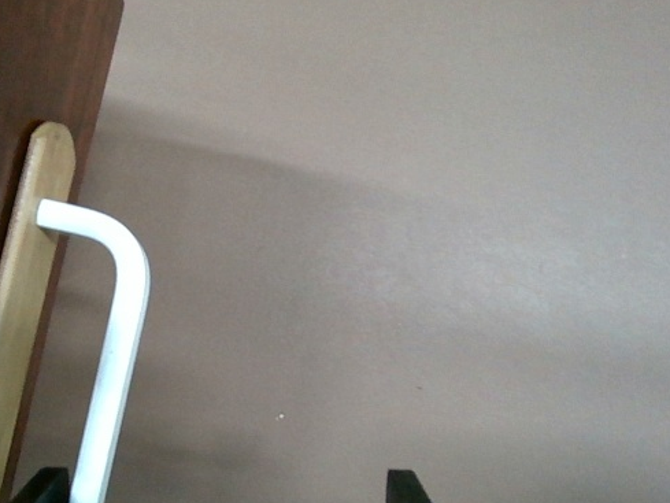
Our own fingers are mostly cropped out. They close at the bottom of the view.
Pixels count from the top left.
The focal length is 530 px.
Prompt: In this image, is the white bar handle at pixel (77, 221) less than 20 centimetres from the tips of the fingers? Answer yes or no.
Response: yes

